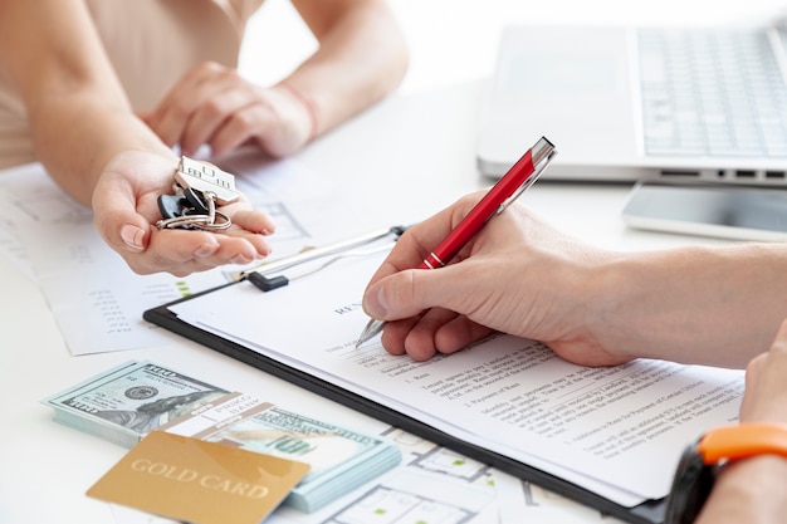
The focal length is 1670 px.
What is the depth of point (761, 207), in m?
0.953
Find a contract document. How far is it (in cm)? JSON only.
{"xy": [485, 383], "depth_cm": 74.7}
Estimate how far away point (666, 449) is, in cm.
68.9
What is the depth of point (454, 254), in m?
0.799
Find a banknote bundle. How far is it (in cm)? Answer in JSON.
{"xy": [223, 424], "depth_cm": 71.5}
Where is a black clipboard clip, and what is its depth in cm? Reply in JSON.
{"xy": [312, 254], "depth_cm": 89.0}
